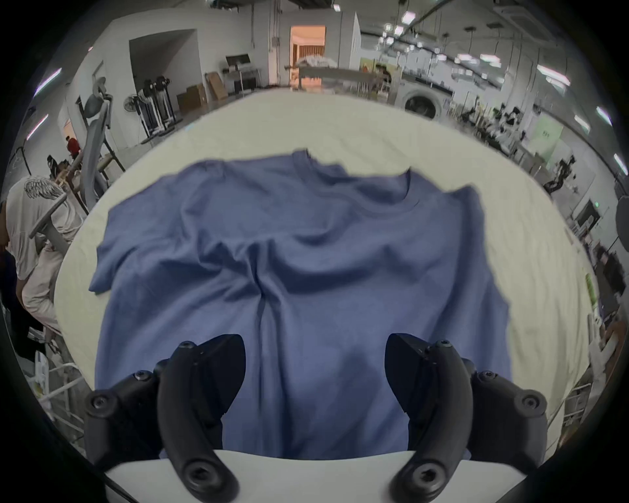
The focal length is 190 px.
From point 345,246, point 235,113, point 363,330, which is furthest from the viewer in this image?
point 235,113

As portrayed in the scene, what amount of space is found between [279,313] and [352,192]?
15.7 cm

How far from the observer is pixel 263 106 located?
482 mm

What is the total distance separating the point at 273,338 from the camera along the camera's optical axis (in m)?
0.129

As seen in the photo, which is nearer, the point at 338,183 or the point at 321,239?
the point at 321,239

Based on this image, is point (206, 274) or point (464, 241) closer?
point (206, 274)

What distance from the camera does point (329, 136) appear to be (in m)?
0.327

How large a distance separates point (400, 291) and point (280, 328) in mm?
109

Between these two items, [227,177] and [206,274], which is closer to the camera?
[206,274]

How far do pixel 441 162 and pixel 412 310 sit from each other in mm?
368

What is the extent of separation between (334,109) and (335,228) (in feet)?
1.754

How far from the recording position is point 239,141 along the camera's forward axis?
0.298m

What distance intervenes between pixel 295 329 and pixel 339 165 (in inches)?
8.27

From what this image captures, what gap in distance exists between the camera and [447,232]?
19.1 centimetres

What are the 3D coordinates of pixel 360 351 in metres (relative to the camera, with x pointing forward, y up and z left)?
(0.124, -0.075, -0.034)

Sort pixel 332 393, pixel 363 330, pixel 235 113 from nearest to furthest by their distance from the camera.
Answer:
pixel 332 393, pixel 363 330, pixel 235 113

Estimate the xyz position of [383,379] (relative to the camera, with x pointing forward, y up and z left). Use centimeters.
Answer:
(10.9, -9.3, -5.0)

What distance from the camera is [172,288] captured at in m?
0.140

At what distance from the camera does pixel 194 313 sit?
133 mm

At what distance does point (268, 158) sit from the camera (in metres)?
0.235

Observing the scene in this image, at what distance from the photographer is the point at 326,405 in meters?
0.104

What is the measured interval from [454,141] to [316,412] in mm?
805

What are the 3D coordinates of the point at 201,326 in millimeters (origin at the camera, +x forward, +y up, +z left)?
(128, -62, 94)
